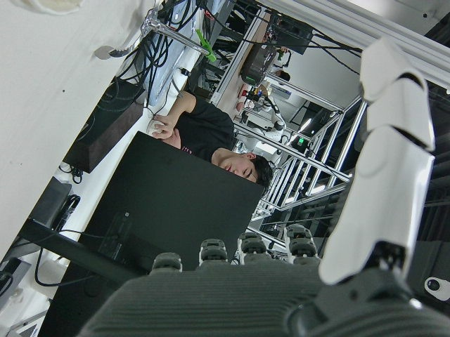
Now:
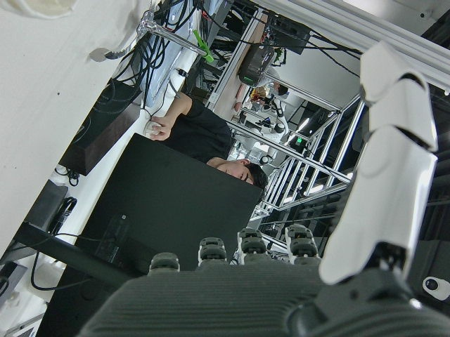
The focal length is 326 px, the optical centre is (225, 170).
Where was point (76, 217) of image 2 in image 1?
[80, 214]
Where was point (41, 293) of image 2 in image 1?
[45, 290]
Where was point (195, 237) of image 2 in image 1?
[197, 235]
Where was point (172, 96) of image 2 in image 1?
[175, 95]
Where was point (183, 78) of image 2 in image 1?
[185, 77]
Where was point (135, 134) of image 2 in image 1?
[138, 132]
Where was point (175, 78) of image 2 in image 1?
[178, 77]
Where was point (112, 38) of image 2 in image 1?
[117, 37]
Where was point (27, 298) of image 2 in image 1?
[31, 295]
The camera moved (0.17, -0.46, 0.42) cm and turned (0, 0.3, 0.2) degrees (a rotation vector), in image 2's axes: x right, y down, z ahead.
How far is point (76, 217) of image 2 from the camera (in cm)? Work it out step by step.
Same point in image 1: (80, 214)
Lens distortion: small
Corrected for the turn = (80, 214) rotated by (0, -0.3, -0.2) degrees = (78, 215)
Shift in x = 78 - 76 = 2 px, too small to triangulate
Estimated depth ≈ 89.6 cm
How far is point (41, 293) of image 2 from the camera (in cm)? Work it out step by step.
Same point in image 1: (45, 290)
Lens distortion: small
Corrected for the turn = (45, 290) rotated by (0, -0.3, -0.2) degrees = (43, 291)
Shift in x = 43 - 41 = 2 px, too small to triangulate
Estimated depth ≈ 77.8 cm
